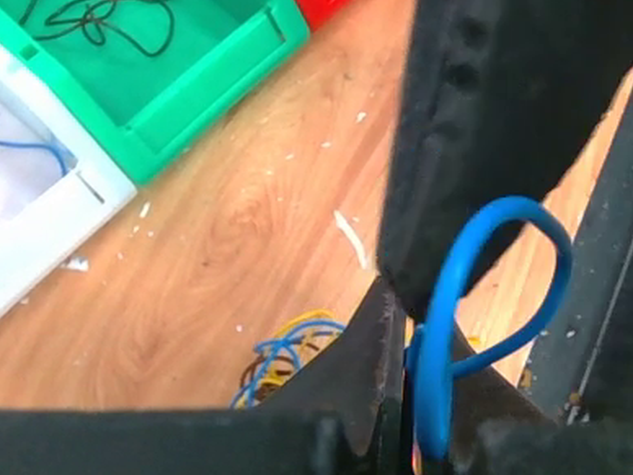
**Question:** Give me the depth of the surface at (160, 234).
[1] 18cm [2] 37cm [3] 26cm [4] 12cm
**Answer:** 2

**Question:** I need to know if the surface at (186, 23) is closer than 60cm to the camera.
[1] No [2] Yes
**Answer:** 2

**Question:** Figure out the depth difference between the surface at (359, 116) and the closer surface at (557, 154)
[1] 46cm [2] 32cm [3] 22cm
**Answer:** 2

**Question:** What's the distance to the surface at (389, 93) from the camera position?
[1] 40cm [2] 80cm
**Answer:** 1

**Question:** For the log: distance between the surface at (359, 116) and the surface at (160, 234)?
[1] 12cm [2] 17cm
**Answer:** 1

**Question:** Work out how far the surface at (504, 191) is from the camera's viewpoint.
[1] 11cm [2] 7cm
**Answer:** 2

**Question:** How far back from the lens is the surface at (53, 271)?
[1] 20cm [2] 37cm
**Answer:** 2

**Question:** Roughly how far is the surface at (504, 191) from the surface at (389, 93) in the actual scene?
[1] 23cm [2] 34cm
**Answer:** 2

